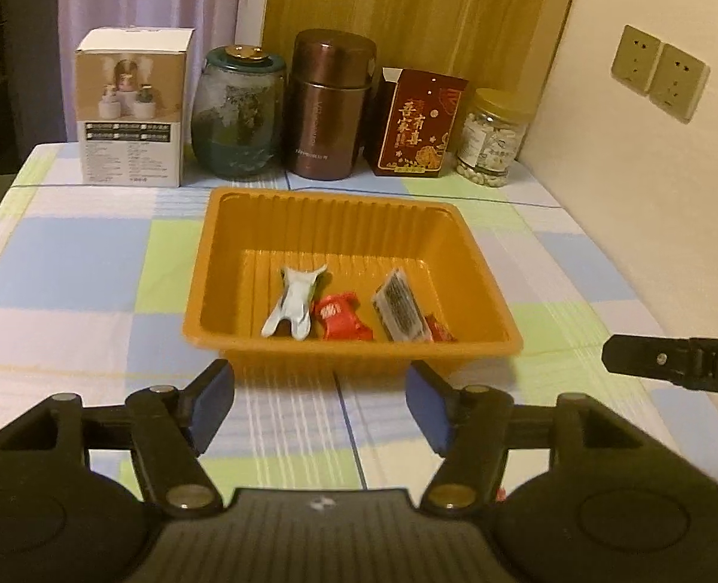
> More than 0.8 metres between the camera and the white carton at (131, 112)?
No.
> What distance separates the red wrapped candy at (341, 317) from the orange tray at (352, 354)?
0.077 metres.
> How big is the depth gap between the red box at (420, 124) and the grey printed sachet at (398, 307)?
0.190 metres.
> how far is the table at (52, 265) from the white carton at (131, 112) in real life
0.199 metres.
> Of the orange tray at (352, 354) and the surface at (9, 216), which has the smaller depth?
The orange tray at (352, 354).
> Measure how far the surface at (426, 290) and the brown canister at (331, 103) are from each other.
0.270 metres.
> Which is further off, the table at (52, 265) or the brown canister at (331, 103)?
The brown canister.
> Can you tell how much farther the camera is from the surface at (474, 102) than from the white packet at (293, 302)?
0.253 metres.
